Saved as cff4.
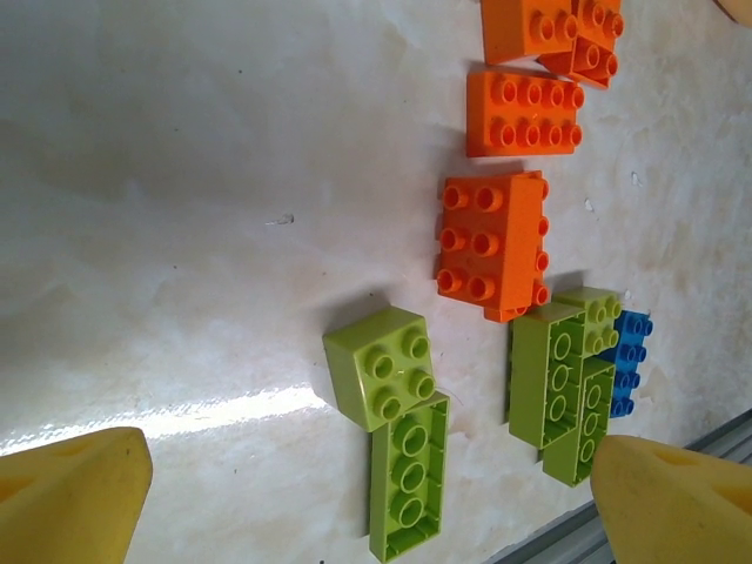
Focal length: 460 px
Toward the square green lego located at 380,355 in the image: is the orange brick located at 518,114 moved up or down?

down

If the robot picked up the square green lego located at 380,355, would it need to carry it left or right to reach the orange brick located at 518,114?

right

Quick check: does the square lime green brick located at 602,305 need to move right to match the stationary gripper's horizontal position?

no

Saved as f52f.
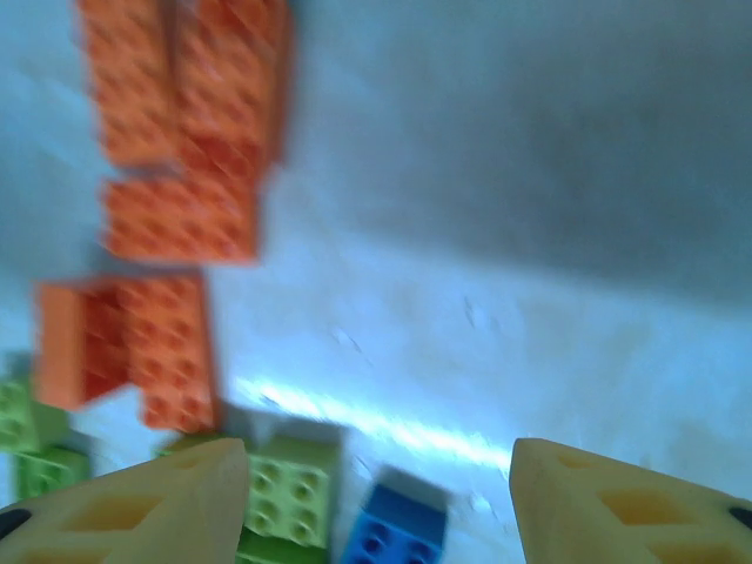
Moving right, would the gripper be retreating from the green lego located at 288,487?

yes

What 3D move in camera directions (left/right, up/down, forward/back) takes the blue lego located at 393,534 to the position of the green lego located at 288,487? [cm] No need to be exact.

left 4cm / up 1cm / forward 0cm

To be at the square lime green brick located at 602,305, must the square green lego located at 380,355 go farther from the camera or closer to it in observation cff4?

farther

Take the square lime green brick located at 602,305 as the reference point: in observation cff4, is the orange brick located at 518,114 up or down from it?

up

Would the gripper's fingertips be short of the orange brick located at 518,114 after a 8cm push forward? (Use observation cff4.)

yes

